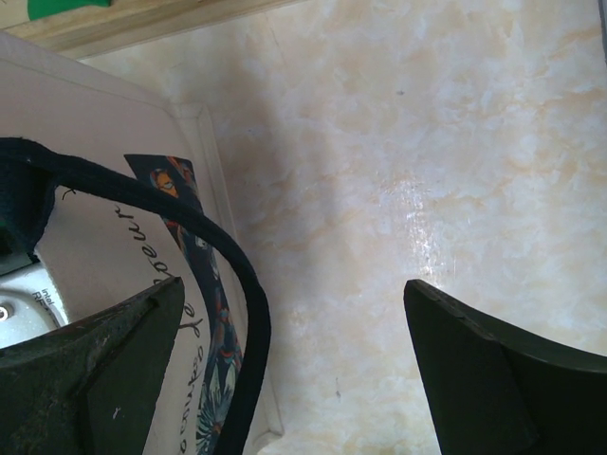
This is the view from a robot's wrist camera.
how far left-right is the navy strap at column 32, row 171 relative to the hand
8.7 centimetres to the left
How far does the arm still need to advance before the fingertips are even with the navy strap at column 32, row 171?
1.5 centimetres
